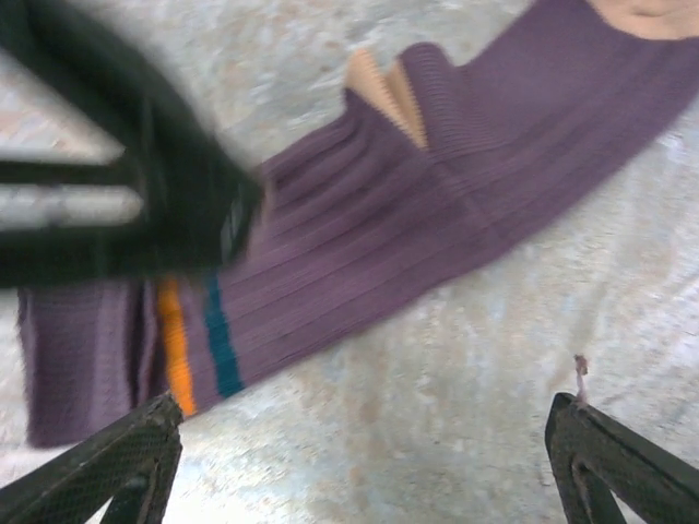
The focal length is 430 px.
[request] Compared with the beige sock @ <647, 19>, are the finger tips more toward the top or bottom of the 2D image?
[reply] Bottom
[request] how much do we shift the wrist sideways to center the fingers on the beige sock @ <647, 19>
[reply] Right by 121 mm
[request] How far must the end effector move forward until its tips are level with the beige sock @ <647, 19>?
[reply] 139 mm
